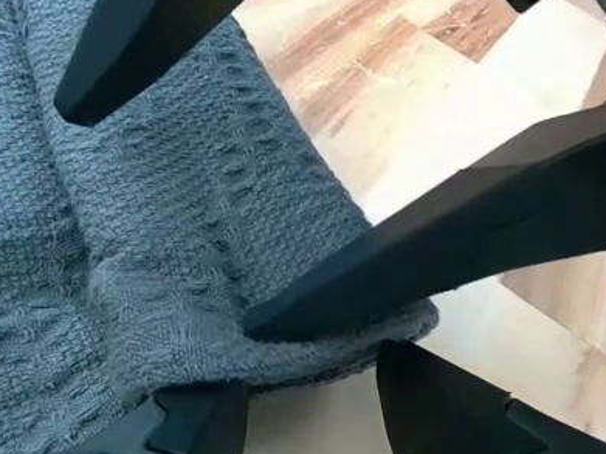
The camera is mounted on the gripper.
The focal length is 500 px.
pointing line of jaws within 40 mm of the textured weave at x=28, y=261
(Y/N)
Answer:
N
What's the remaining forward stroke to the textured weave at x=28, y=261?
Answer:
approximately 14 mm
